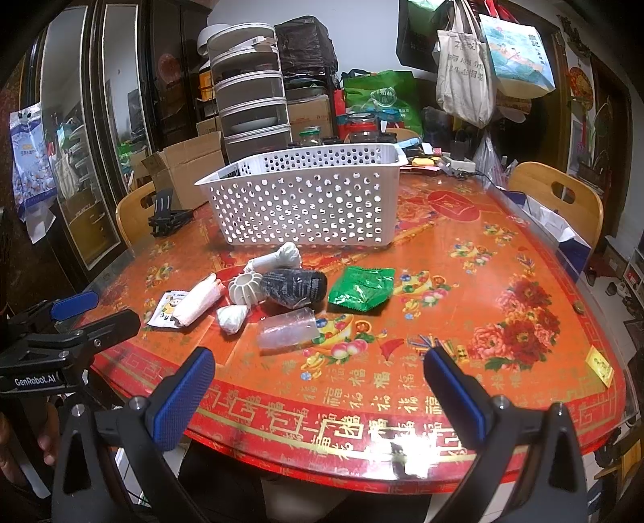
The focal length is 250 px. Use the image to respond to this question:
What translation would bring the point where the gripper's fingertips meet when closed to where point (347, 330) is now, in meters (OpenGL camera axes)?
(0.027, -0.016, -0.107)

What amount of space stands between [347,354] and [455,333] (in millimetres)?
107

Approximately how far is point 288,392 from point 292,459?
0.195 ft

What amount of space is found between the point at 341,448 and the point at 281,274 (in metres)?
0.17

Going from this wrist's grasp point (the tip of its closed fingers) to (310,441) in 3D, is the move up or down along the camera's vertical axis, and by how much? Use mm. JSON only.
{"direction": "down", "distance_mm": 85}

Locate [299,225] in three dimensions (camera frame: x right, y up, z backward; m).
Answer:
(-0.026, 0.070, -0.331)

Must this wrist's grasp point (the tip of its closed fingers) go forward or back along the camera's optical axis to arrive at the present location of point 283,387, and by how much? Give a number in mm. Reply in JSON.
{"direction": "forward", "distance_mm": 64}

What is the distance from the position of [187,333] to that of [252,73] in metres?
0.75

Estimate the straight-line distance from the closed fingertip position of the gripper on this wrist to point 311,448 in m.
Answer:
0.09

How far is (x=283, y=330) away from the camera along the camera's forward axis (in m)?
0.22

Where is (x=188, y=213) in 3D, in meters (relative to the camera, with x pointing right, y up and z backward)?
(-0.324, 0.156, -0.538)

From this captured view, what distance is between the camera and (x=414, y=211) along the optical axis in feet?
1.42

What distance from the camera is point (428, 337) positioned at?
8.40 inches

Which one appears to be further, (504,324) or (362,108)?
(362,108)

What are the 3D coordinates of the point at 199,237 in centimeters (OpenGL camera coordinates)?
(-24.3, 7.9, -45.9)

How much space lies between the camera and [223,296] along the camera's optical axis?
30.0 cm

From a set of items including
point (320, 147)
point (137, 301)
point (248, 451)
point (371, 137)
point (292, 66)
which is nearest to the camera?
point (248, 451)

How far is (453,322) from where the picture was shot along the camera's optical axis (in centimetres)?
22.1

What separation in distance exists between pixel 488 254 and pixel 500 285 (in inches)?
2.91

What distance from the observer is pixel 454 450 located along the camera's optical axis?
4.95 inches

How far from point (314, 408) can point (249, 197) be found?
10.43 inches

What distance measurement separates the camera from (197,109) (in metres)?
1.04

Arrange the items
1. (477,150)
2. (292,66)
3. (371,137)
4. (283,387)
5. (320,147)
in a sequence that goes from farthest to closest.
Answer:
(292,66), (477,150), (371,137), (320,147), (283,387)

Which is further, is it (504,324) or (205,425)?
(504,324)

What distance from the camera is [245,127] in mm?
693

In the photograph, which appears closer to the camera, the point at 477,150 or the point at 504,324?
the point at 504,324

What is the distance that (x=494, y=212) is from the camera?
1.346 feet
